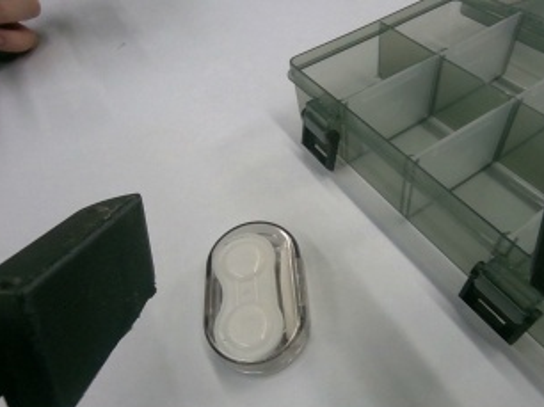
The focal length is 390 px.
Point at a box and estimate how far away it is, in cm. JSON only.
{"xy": [507, 141], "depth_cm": 19.1}
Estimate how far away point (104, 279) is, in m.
0.07
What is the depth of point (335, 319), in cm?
16.3
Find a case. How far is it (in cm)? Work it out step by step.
Pixel: (255, 295)
Edges: (205, 297), (306, 297)
Apparent size = 306 - 205 = 101 px
Real size ~ 4.1 cm
Depth = focal length * real size / apparent size = 390 * 4.1 / 101 = 15.8 cm
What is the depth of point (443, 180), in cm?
18.3
